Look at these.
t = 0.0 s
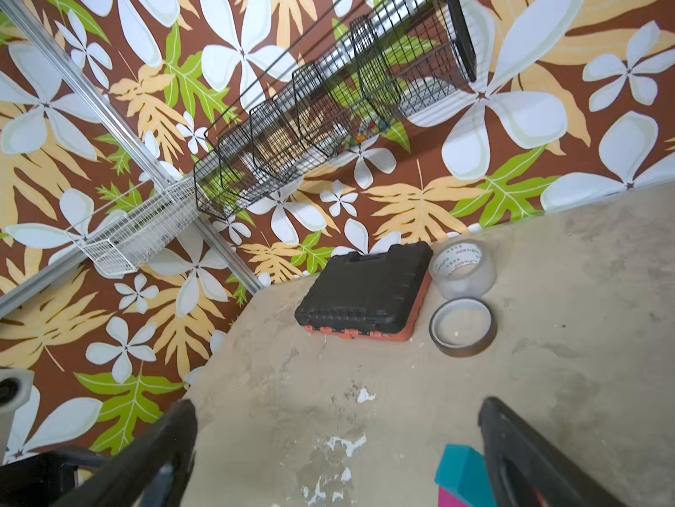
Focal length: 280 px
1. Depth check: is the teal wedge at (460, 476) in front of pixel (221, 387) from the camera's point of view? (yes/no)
yes
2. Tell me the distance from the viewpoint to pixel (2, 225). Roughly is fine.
58 centimetres
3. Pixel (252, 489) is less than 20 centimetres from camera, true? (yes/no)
no
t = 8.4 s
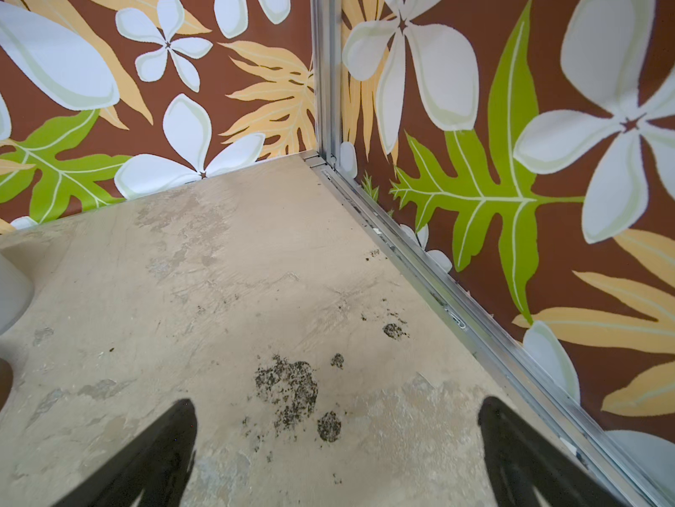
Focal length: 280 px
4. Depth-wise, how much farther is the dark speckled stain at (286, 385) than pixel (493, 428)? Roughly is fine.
15 centimetres
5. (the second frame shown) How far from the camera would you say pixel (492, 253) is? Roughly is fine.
30 centimetres
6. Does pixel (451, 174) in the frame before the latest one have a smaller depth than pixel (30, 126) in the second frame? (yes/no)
no
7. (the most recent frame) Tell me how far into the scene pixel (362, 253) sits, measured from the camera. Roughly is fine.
33 centimetres
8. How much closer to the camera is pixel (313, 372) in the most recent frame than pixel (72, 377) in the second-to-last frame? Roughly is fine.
38 centimetres
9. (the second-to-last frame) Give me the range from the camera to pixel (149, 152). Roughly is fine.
81 centimetres
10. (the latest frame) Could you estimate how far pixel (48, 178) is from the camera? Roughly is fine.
37 centimetres
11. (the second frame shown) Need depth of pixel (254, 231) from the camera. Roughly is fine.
36 centimetres
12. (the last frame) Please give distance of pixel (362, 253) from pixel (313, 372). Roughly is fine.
14 centimetres
